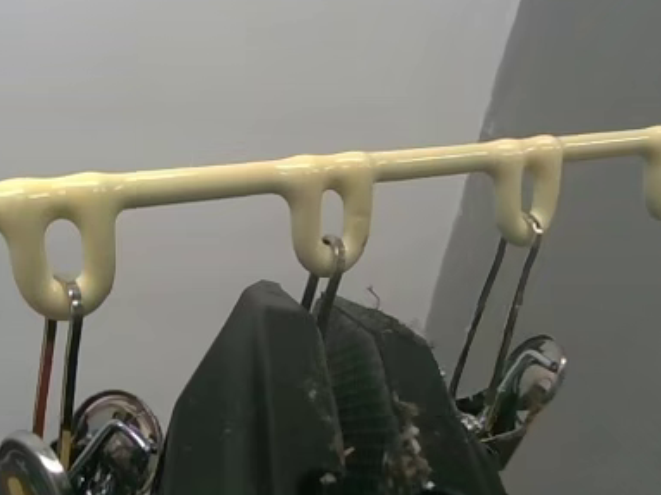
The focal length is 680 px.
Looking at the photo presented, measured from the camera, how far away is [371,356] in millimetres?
79

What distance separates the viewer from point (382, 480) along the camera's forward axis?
6.5cm

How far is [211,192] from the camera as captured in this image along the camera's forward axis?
4.42 inches

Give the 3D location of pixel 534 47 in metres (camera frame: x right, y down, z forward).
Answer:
(0.262, -0.260, 0.930)

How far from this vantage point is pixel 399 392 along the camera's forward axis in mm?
74

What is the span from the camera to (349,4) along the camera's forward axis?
841 mm

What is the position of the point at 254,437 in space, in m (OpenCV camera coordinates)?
(-0.007, 0.018, 0.063)

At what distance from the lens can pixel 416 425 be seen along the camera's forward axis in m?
0.069

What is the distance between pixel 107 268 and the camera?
0.104m

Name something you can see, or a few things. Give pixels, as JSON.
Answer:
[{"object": "hanger bar", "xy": [194, 178]}]

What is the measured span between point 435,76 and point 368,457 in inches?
35.41

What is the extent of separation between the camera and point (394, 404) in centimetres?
7.2
